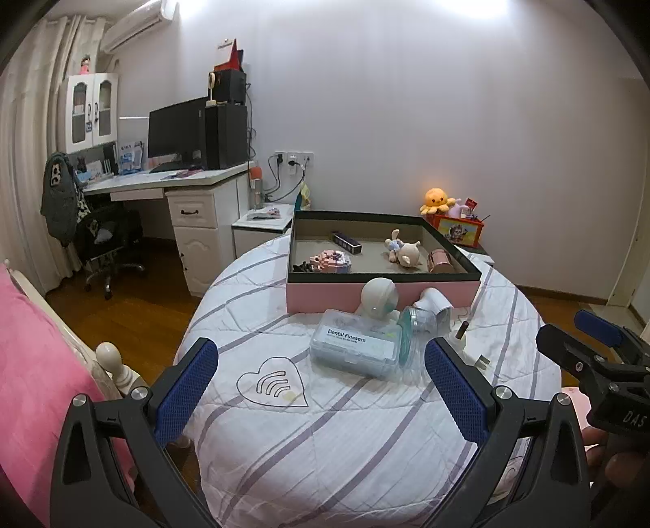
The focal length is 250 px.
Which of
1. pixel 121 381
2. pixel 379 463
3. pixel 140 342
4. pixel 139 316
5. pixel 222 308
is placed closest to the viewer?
pixel 379 463

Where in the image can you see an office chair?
(102,244)

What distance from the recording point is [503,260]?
148.9 centimetres

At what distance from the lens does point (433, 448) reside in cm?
15.8

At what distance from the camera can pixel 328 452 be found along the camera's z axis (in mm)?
164

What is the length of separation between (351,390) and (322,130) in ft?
4.746

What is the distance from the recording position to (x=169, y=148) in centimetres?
133.6

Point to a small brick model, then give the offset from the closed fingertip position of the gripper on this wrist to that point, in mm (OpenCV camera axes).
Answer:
[330,260], offset (18, -45, 250)

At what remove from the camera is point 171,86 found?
1.245 metres

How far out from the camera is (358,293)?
0.308 m

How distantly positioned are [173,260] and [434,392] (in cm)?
200.8

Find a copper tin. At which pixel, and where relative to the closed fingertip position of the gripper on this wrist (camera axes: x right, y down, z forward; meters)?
(440, 260), offset (0.197, -0.046, 0.243)

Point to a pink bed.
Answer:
(37, 366)

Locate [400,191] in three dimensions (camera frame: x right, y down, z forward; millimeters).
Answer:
(498, -465, 1427)

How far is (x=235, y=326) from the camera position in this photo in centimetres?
28.4

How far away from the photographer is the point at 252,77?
1.196 m

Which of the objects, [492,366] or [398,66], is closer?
[492,366]

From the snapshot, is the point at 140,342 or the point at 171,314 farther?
the point at 171,314

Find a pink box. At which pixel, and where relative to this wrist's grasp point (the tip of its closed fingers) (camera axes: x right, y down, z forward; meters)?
(325, 293), offset (0.008, -0.002, 0.176)

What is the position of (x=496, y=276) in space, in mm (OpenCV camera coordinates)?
(359, 19, 413)

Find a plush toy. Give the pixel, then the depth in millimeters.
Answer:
[402, 253], 410 millimeters

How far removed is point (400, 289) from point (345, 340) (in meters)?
0.115

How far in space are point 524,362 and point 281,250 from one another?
0.440 metres
